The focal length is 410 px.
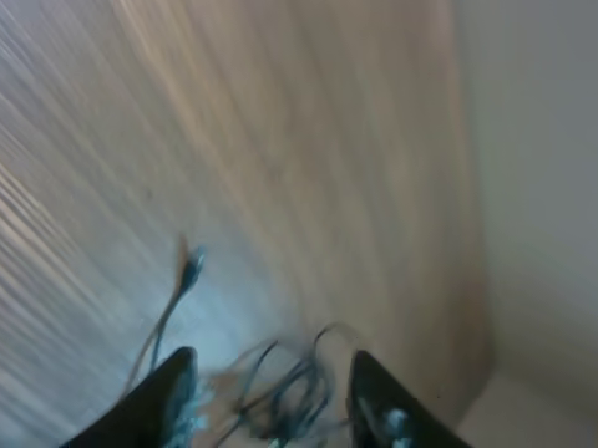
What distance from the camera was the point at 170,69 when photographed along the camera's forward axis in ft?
0.99

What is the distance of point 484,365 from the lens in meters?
0.98

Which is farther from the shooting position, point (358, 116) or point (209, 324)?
point (358, 116)

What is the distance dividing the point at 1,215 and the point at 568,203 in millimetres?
667

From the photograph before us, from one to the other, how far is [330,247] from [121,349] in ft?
0.83

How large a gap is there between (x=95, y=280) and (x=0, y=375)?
0.09 meters

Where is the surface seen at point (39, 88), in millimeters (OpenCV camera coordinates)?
(-168, -87, 251)

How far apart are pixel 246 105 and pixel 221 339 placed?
23.4 cm

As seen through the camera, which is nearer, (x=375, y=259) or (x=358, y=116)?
(x=358, y=116)

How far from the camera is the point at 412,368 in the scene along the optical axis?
735 millimetres

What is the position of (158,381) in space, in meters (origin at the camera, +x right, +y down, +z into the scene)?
(-0.026, 0.029, 0.072)

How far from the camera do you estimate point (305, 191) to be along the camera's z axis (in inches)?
17.09

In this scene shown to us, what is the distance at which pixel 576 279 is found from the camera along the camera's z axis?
67.2 centimetres

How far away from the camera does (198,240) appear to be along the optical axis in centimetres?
36.2

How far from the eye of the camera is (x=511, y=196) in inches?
25.54

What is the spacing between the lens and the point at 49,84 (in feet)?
0.83

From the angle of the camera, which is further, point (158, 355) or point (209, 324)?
point (209, 324)
